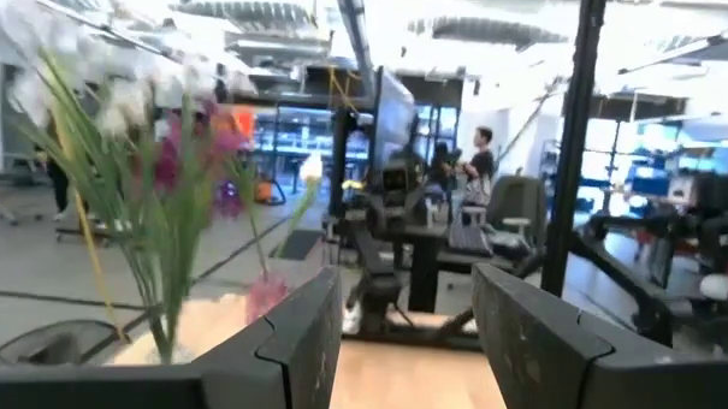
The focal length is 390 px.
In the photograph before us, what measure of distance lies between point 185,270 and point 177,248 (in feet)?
0.067

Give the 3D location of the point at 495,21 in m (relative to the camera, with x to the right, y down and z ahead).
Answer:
(1.289, -1.802, 3.807)

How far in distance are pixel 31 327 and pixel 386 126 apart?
241.4 cm

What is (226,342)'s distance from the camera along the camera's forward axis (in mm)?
65

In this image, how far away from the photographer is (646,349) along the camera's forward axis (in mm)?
59

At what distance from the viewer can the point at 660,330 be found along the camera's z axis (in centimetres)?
77.4

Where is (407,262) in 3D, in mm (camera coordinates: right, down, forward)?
(150, 203, 1350)

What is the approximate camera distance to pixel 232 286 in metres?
3.017

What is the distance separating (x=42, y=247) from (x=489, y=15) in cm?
474.3

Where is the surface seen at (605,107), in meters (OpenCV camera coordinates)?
(2.822, -1.129, 4.490)

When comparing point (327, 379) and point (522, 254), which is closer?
point (327, 379)

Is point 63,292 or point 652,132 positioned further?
point 652,132

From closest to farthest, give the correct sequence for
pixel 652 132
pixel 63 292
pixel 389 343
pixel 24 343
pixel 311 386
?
pixel 311 386 < pixel 389 343 < pixel 24 343 < pixel 63 292 < pixel 652 132

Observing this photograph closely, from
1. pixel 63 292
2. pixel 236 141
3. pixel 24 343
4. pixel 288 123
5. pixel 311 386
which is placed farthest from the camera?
pixel 288 123

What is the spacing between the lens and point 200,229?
0.352 metres

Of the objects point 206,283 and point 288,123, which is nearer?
point 206,283

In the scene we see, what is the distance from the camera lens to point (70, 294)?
2699 millimetres

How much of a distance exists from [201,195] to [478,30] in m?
4.209

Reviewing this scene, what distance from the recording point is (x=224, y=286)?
3.009m

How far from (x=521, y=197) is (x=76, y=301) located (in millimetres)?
3372

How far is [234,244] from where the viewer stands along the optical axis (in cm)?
414.0

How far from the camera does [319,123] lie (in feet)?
17.685

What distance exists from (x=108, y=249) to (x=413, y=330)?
3818 millimetres
